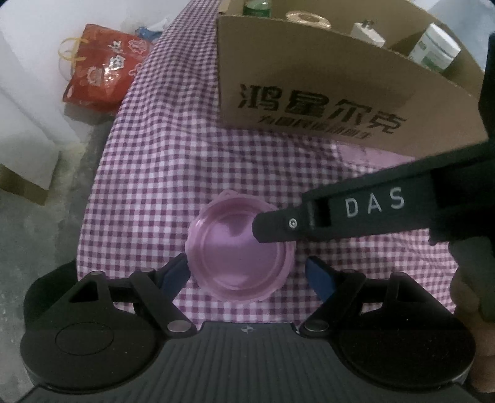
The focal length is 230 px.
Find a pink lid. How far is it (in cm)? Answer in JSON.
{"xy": [241, 248], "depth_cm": 13.6}
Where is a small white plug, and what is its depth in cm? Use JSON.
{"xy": [368, 31], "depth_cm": 19.7}
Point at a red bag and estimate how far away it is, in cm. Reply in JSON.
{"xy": [105, 74], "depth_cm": 45.7}
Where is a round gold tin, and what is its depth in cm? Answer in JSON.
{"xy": [307, 18], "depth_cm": 19.5}
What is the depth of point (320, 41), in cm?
9.9
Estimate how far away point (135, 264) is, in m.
0.151
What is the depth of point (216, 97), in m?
0.202
